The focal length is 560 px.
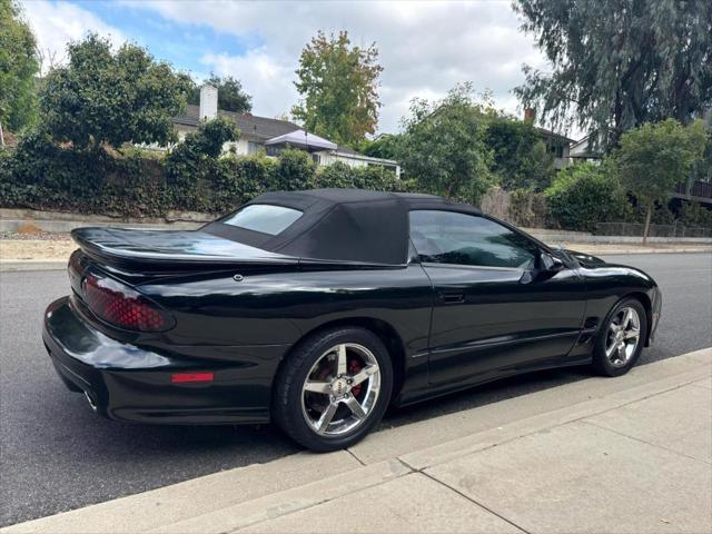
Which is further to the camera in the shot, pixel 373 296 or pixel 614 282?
pixel 614 282

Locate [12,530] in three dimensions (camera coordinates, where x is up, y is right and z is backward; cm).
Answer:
(-107, -139, -228)

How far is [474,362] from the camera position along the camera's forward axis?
3777mm

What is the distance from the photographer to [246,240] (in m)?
3.68

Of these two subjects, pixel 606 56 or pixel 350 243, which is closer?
pixel 350 243

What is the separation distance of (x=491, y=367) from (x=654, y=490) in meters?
1.29

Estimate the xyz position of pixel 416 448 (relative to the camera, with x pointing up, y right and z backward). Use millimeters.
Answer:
(-1063, 354, -3287)

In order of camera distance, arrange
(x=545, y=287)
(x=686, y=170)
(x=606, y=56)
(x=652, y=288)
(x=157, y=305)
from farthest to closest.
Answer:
1. (x=606, y=56)
2. (x=686, y=170)
3. (x=652, y=288)
4. (x=545, y=287)
5. (x=157, y=305)

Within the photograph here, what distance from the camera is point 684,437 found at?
349cm

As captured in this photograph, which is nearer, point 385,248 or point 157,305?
point 157,305

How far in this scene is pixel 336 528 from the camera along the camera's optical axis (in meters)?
2.34

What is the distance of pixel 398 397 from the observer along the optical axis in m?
3.50

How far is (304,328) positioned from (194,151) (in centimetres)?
1463

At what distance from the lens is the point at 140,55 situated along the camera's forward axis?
14344 mm

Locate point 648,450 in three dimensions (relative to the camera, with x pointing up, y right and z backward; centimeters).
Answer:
(-107, 171, -329)

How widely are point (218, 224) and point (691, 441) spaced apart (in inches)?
140

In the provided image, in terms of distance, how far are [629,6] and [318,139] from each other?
59.2ft

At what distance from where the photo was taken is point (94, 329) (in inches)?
118

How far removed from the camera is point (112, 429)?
3.39 metres

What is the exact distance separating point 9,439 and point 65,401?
607 mm

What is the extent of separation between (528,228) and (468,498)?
24.9 meters

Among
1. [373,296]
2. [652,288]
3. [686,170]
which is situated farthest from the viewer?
[686,170]

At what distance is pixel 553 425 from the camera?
3535 millimetres
